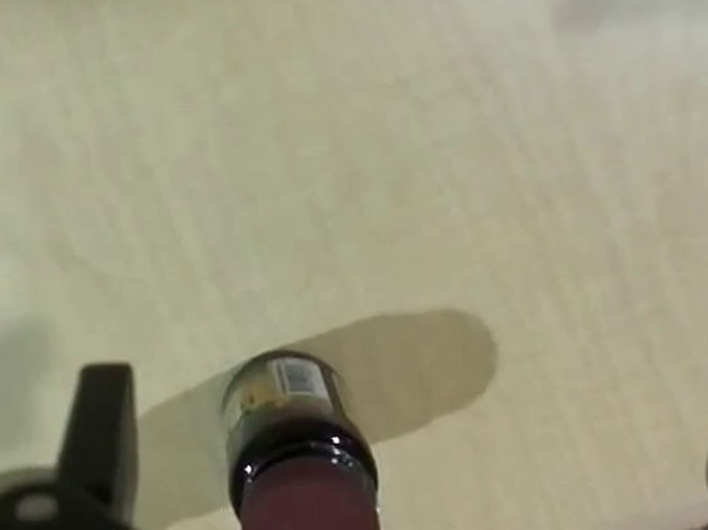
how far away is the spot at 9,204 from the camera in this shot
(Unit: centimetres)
I'd say 36.4 cm.
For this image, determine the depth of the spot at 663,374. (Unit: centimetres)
Roughly 41.6 cm from the viewpoint.
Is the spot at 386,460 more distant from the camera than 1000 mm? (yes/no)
No
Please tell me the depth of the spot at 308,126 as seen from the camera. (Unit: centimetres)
The spot at 308,126 sits about 37.3 cm away.
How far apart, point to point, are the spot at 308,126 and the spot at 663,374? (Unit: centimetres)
Just about 16.3 cm.
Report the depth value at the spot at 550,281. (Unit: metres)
It's 0.400 m away.
